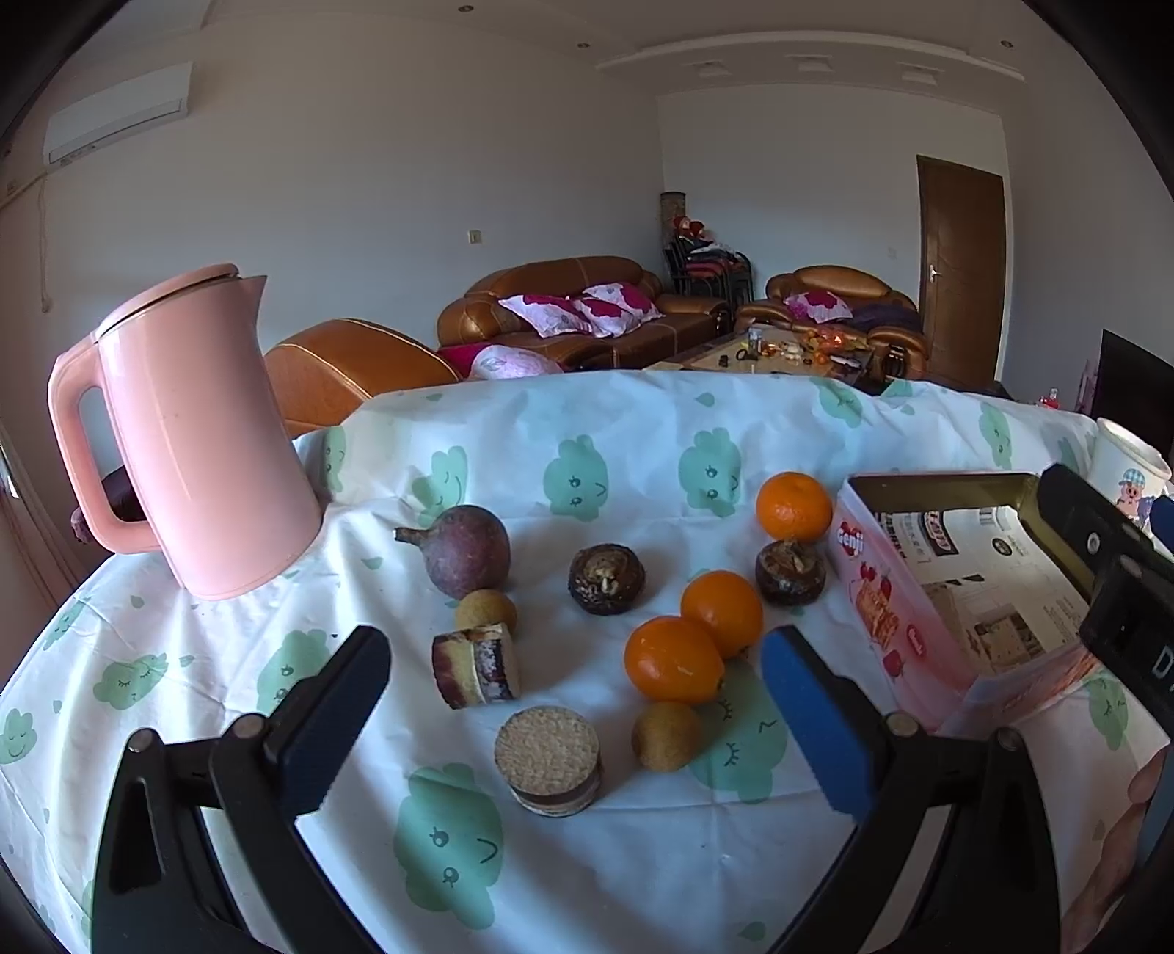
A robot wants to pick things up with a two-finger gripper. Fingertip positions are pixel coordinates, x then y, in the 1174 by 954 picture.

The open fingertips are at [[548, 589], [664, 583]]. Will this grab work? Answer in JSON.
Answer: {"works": true}

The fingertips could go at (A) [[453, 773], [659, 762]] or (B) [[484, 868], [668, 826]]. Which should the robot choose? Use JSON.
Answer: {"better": "A", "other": "misses"}

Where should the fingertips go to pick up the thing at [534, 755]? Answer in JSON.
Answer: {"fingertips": [[478, 788], [628, 752]]}

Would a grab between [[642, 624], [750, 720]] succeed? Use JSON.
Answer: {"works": true}

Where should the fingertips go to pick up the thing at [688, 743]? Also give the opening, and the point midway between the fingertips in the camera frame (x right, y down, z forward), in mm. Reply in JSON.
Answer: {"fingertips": [[604, 712], [748, 695]], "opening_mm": 58, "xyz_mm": [40, 79, 159]}

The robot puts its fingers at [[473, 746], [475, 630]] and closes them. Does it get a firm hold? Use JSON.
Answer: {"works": true}

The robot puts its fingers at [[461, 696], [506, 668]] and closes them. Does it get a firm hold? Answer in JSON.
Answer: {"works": false, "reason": "too_narrow"}

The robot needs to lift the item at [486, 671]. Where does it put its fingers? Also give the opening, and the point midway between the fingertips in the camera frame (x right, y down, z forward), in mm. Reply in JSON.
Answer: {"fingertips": [[421, 689], [544, 669]], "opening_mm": 54, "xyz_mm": [-39, 75, 176]}

